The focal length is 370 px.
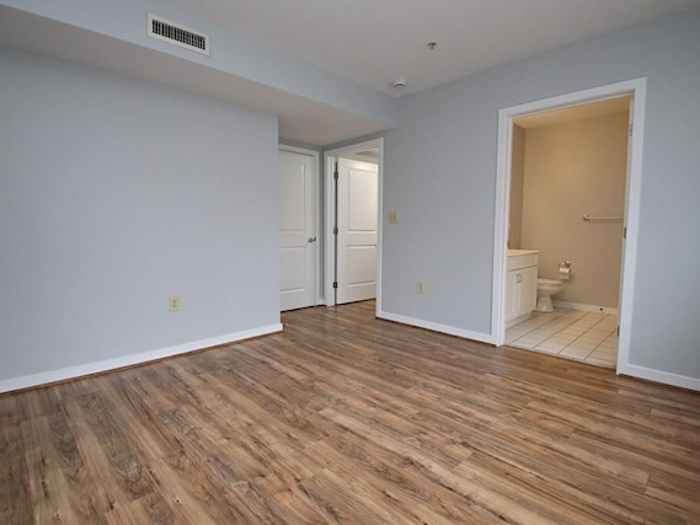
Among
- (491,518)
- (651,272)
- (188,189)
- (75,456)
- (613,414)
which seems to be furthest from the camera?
(188,189)

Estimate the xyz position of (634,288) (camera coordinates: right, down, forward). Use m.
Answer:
(1.97, 0.18, 2.50)

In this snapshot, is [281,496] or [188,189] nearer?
[281,496]

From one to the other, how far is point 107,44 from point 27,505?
2.38 metres

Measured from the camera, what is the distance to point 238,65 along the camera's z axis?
266 cm

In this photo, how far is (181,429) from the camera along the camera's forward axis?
1926mm

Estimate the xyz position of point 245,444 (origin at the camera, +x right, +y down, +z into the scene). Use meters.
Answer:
(-0.50, 0.88, 1.79)

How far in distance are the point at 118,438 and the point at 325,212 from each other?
136 inches

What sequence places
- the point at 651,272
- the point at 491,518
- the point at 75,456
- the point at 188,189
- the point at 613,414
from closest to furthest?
the point at 491,518 → the point at 75,456 → the point at 613,414 → the point at 651,272 → the point at 188,189

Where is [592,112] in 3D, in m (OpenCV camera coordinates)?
(2.94, -1.82, 4.38)

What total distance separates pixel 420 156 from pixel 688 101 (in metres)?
2.07

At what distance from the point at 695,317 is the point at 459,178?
2.01 m

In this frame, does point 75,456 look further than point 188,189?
No

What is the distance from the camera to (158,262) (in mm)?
2928

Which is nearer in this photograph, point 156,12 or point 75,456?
point 75,456

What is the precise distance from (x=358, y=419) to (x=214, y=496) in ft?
2.63

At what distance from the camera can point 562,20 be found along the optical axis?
2380 mm

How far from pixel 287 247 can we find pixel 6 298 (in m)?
2.66

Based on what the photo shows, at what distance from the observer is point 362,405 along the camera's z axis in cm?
217

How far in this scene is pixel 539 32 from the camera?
254 cm

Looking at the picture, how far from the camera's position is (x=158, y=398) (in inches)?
89.7

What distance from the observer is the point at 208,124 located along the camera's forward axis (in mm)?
3137

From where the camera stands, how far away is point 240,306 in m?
3.45
